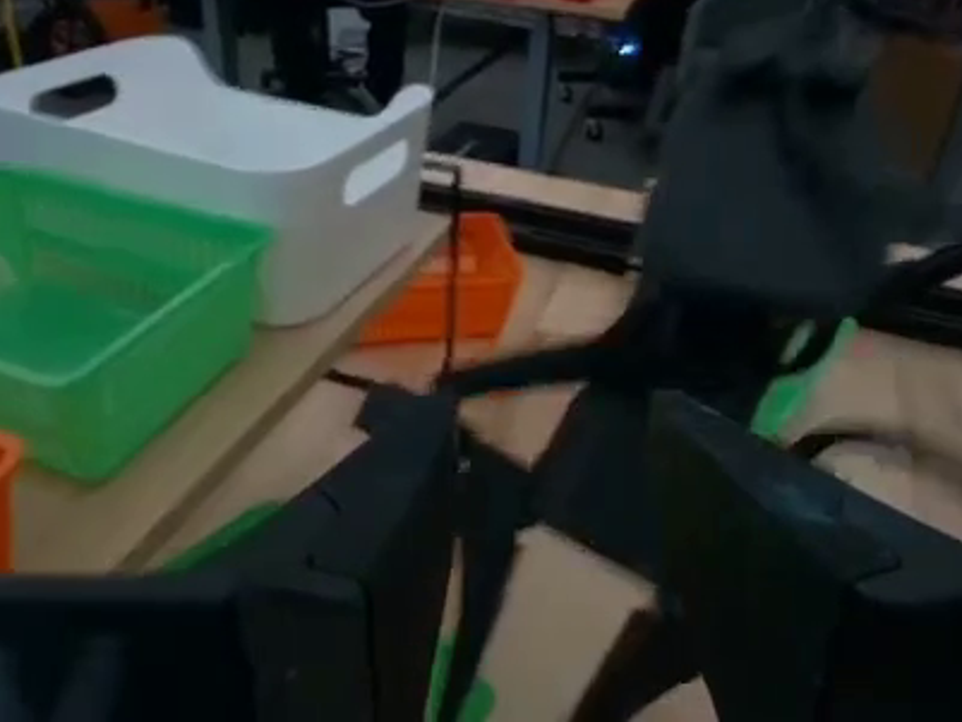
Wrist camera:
> If this image were split down the middle into two tiles, which tile would hold the green basket at pixel 27,301, right or left?
left
> Suppose the green basket at pixel 27,301 gets nudged to the right in the picture; would it end up more centred?
yes
